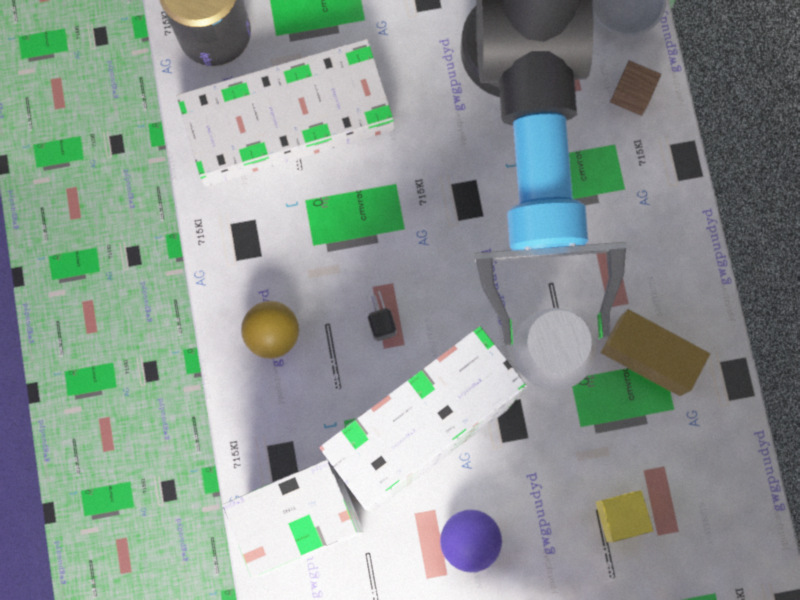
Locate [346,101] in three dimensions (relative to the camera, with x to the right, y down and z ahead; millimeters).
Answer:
(-52, -191, 1221)

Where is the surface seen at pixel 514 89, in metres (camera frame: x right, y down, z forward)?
(0.089, -0.164, 0.986)

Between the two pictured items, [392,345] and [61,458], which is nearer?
[392,345]

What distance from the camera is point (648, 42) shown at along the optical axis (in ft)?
4.16

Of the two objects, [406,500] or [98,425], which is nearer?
[406,500]

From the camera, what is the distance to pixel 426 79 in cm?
126.3

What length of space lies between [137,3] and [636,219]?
1061 millimetres

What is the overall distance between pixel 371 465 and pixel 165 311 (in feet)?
3.21

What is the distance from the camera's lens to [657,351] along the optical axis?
1.16m

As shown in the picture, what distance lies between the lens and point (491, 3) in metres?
0.98

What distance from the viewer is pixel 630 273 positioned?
48.29 inches

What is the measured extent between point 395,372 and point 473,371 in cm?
22.4

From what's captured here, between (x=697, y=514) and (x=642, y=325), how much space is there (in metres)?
0.19

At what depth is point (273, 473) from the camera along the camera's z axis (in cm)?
119.4

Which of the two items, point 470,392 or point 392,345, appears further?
point 392,345

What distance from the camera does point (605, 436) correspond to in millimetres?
1199

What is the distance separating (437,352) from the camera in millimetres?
1214
